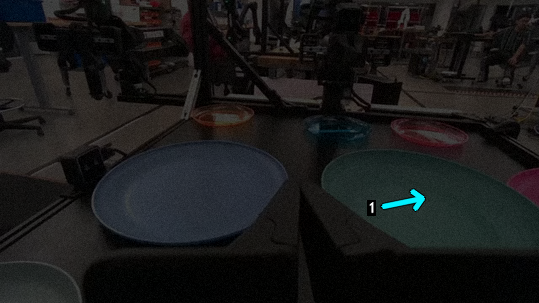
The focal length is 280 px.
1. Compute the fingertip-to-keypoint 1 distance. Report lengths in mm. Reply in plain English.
Around 362 mm to keypoint 1.
